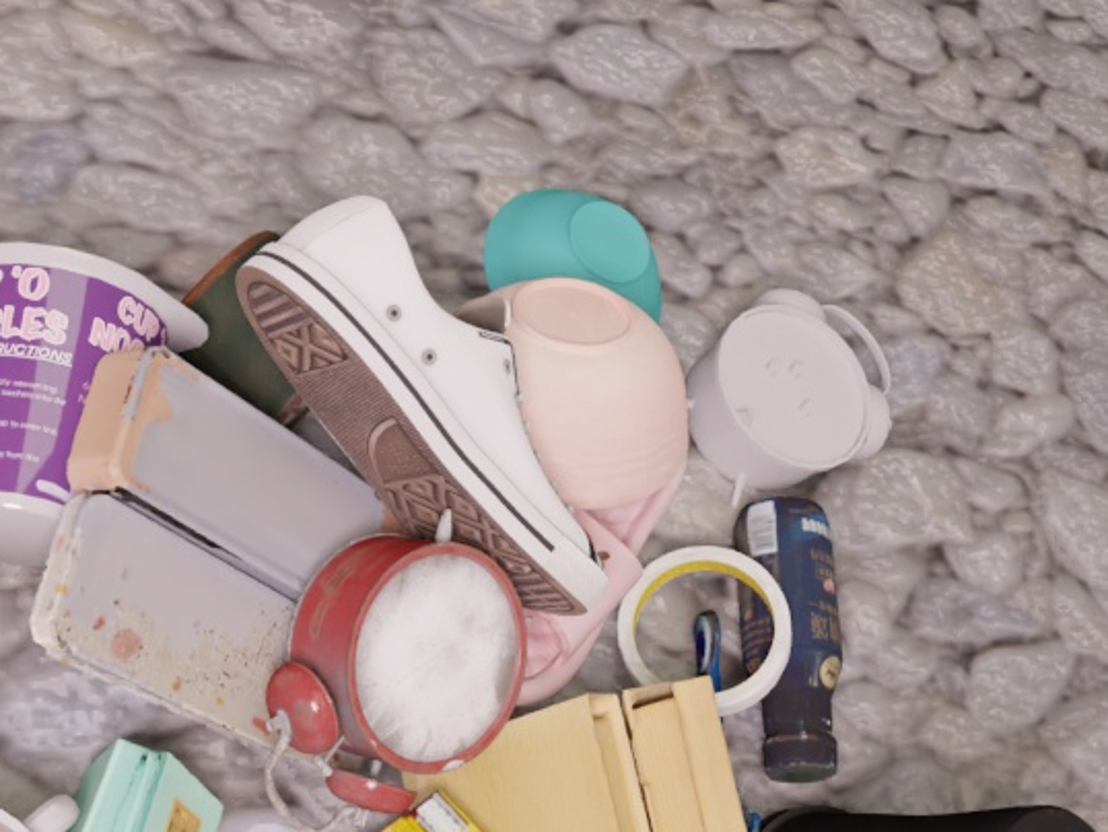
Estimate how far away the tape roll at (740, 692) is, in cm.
103.6
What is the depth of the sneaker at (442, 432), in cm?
93.4
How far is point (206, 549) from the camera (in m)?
0.877
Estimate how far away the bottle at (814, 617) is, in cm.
106.6
